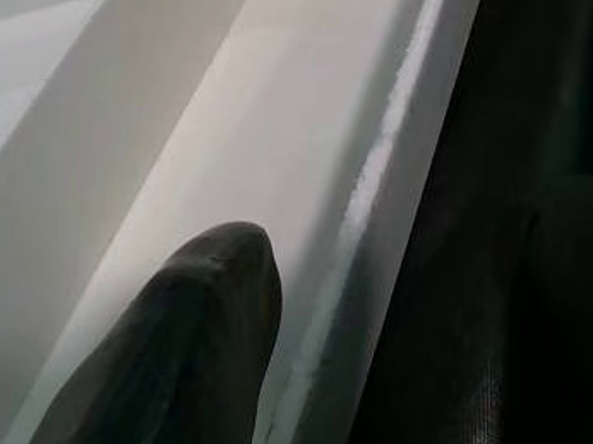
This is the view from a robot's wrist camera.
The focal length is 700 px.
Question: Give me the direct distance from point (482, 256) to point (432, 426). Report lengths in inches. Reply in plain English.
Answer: The straight-line distance between point (482, 256) and point (432, 426) is 1.1 inches.

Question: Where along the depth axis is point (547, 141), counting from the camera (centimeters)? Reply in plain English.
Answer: From the viewpoint of this photo, point (547, 141) is 12.4 centimeters away.

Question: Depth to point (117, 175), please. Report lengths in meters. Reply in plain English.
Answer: From where the picture was taken, point (117, 175) is about 0.144 meters away.

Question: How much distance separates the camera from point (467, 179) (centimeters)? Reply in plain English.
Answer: In camera coordinates, point (467, 179) has a depth of 12.2 centimeters.

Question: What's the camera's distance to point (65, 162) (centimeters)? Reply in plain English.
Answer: Point (65, 162) lies at roughly 12.8 centimeters from the camera.

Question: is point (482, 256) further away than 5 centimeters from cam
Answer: Yes.

